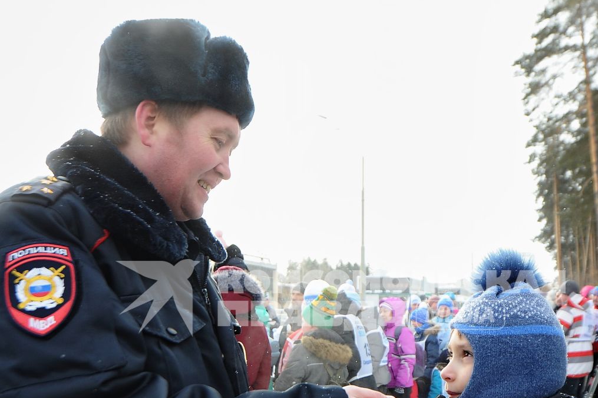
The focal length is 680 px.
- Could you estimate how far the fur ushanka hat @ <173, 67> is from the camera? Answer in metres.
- approx. 0.913 metres
